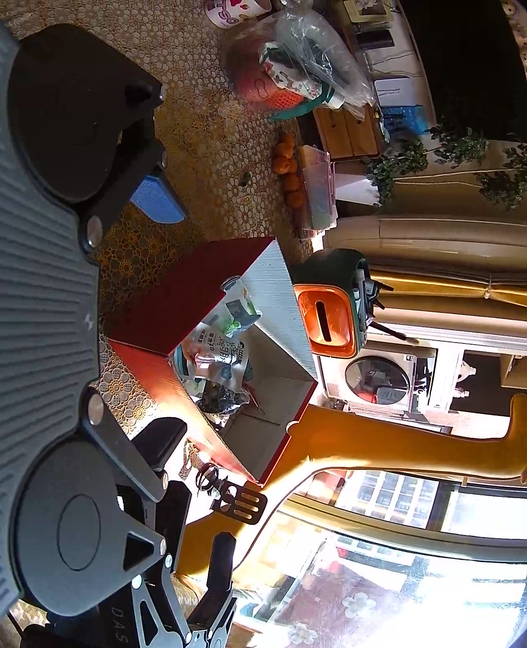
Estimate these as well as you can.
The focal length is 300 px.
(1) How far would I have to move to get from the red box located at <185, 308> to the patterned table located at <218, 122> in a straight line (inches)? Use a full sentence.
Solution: Going straight from the red box located at <185, 308> to the patterned table located at <218, 122> covers 13in.
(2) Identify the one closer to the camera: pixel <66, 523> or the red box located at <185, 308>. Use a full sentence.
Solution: Checking pixel <66, 523> against the red box located at <185, 308>, the one with less depth is pixel <66, 523>.
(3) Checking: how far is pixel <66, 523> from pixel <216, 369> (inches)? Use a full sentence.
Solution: The distance from pixel <66, 523> to pixel <216, 369> is 12in.
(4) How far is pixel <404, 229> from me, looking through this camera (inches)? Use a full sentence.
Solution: Pixel <404, 229> lies at roughly 62in from the camera.
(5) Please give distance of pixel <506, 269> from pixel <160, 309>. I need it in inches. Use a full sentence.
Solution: Pixel <506, 269> and pixel <160, 309> sit about 71in from each other.
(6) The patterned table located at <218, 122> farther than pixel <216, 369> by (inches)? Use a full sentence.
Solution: Compared with pixel <216, 369>, the patterned table located at <218, 122> is farther from the lens by 2in.
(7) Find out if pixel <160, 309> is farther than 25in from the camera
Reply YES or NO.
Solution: NO
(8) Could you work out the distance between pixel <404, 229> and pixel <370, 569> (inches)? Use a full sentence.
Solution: The distance separating pixel <404, 229> and pixel <370, 569> is roughly 92in.
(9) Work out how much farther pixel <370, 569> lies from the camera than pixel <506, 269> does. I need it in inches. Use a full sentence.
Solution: Behind pixel <506, 269>, at a greater camera distance, sits pixel <370, 569>, by 11in.
